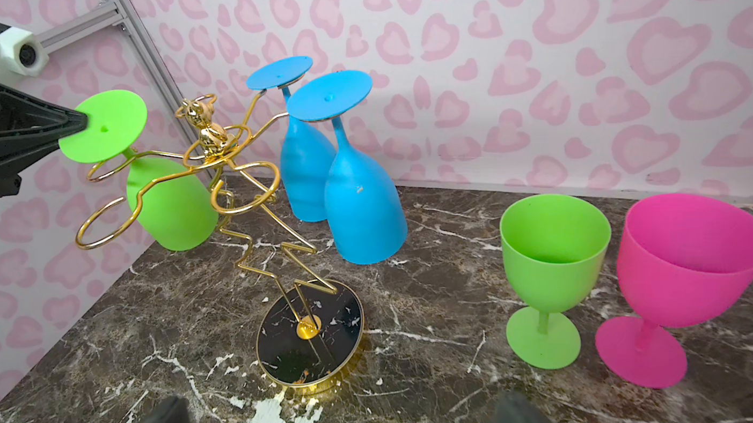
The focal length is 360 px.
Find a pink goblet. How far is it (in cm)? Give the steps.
Location: (698, 249)
Opposite edges: (605, 363), (722, 202)
Apparent size = √((722 - 605)² + (363 - 202)²) = 199 px
Real size ≈ 18.4 cm
Distance = focal length · real size / apparent size = 360 · 18.4 / 199 = 33.3 cm
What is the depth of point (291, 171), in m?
0.43
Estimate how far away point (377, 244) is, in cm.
36.9
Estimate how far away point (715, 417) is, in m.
0.32
